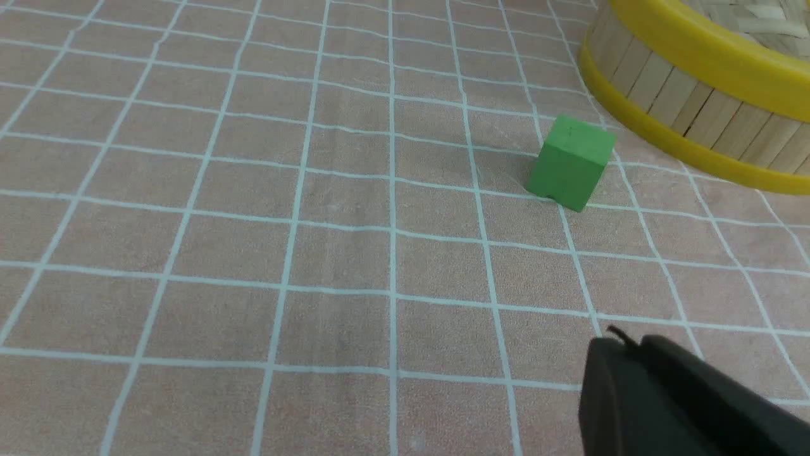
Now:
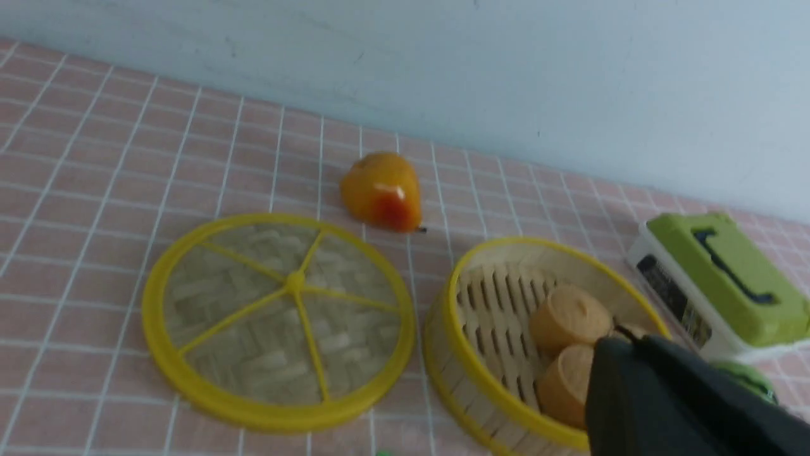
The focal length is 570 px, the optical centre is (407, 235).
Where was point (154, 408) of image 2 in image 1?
[295, 79]
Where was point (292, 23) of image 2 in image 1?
out of view
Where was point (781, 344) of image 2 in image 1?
out of view
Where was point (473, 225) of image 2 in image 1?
out of view
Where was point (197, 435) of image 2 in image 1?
[345, 102]
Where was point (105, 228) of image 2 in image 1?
out of view
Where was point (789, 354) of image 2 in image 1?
out of view
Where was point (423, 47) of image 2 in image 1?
out of view
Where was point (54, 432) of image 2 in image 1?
[190, 84]
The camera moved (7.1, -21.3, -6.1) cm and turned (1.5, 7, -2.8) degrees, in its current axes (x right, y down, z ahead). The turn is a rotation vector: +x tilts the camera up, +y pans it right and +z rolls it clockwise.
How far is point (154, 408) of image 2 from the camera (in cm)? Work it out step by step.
Match in image 1: (295, 79)
Lens distortion: small
With the camera's turn undone = (295, 79) rotated by (-1.5, -7, 2.8) degrees = (229, 83)
Parallax in y = 83 - 408 = -325 px
Pixels from centre = 83 - 235 = -152 px
Depth = (focal length * move down - pixels from centre * move ahead) / parallax = (570 * (-21.3) - (-152) * (-6.1)) / (-325) = (-12141 - 927.2) / (-325) = -13068.2 / (-325) = 40.2 cm
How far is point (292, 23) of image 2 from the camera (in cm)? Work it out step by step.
Match in image 1: out of view, so can't triangulate
Depth: about 66.2 cm
